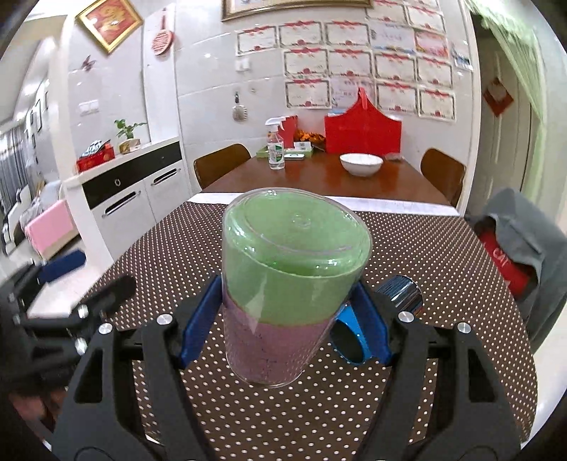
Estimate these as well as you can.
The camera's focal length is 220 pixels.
**depth from camera for the surface at (410, 248)
A rough figure will do.**
The surface at (410, 248) has a depth from the camera of 38 cm.

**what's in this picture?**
A gripper with blue-tipped fingers is over a brown and white dotted cloth in a home, with a wooden table, chairs and a wall of framed certificates behind it.

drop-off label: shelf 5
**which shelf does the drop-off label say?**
The label says shelf 5.

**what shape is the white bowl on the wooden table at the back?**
Round, with an open top

**Measure the surface at (225, 302) to the dotted cloth located at (425, 248), straight line. A rough figure will do.**
The actual distance between the surface at (225, 302) and the dotted cloth located at (425, 248) is close to 41 cm.

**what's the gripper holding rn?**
A green and pink translucent container

